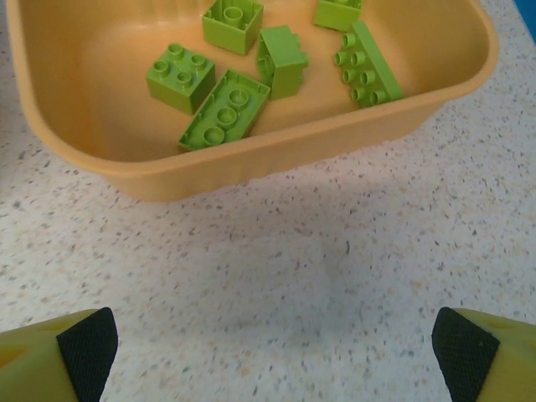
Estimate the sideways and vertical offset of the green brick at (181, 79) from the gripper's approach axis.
5.6 cm to the left and 5.2 cm up
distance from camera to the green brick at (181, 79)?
About 20.1 cm
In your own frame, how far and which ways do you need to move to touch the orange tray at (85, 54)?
12.5 cm to the left, 6.6 cm up and 17.0 cm forward
